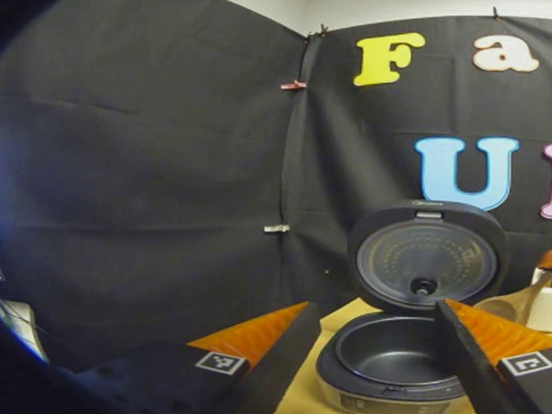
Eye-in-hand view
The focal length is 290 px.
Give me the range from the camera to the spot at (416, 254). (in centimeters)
37.2 centimetres
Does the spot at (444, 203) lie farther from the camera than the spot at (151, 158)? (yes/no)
No
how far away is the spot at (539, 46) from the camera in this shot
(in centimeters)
46.8 centimetres
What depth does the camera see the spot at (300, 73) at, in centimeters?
106.1 centimetres
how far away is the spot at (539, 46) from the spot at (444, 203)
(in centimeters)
83.4 centimetres
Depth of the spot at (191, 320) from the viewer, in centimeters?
91.7 centimetres
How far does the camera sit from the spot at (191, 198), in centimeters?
91.1 centimetres
